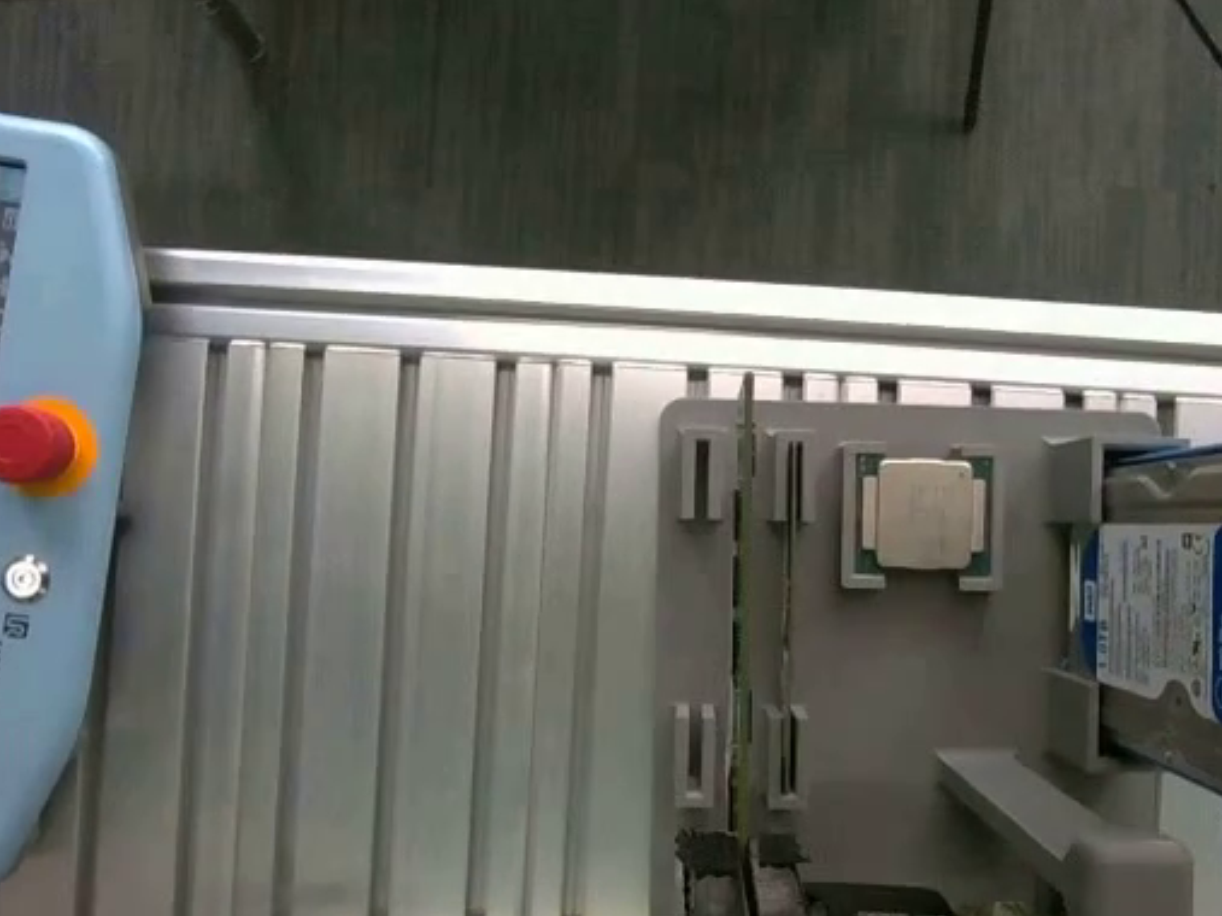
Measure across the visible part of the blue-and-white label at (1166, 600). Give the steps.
Physical size ≈ 5.5 cm
Endpoints: (1164, 691), (1168, 523)
Size in the image = √((1168 − 1164)² + (691 − 523)²) = 168 px
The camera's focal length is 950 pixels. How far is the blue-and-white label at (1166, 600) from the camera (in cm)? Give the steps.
Depth = focal length × physical size ÷ size in the image = 950 × 5.5 ÷ 168 = 31.1 cm
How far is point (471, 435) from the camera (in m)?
0.392
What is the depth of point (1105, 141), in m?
1.267
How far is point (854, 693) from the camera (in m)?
0.385
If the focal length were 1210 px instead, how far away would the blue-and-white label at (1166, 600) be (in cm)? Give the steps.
Depth = focal length × physical size ÷ size in the image = 1210 × 5.5 ÷ 168 = 39.6 cm
